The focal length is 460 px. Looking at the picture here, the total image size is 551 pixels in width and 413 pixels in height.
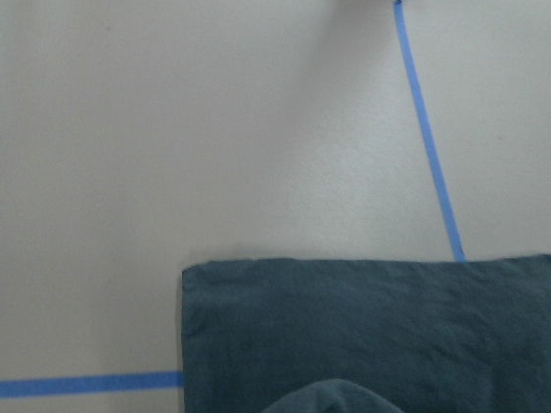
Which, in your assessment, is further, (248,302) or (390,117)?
(390,117)

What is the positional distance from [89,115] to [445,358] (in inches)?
12.81

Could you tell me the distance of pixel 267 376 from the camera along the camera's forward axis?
0.303 metres

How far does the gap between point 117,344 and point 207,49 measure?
25.8 cm

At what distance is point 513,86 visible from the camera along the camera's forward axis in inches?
17.79

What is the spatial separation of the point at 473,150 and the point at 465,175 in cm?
3.0

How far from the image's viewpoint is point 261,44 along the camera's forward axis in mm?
417

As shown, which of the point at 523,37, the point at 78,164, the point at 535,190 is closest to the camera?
the point at 78,164

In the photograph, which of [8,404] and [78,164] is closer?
[8,404]

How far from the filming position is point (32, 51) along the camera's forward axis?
0.371 meters

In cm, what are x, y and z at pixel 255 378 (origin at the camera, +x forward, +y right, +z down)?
(30.1, -1.3, 11.3)

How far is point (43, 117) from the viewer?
0.350 m

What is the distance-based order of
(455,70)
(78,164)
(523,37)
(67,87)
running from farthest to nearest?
(523,37)
(455,70)
(67,87)
(78,164)

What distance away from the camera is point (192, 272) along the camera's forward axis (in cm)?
31.9

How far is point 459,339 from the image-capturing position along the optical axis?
1.089 ft

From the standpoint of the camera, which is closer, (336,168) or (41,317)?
(41,317)

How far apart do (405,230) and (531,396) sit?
0.145 meters

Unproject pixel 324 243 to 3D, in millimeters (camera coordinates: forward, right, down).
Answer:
(351, 38, 28)

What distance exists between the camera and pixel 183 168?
35.5 centimetres

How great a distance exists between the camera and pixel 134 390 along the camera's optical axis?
290mm

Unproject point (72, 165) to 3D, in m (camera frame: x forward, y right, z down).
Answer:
(0.340, -0.152, -0.031)

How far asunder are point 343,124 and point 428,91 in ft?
0.319

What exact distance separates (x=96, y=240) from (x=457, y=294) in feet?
0.882
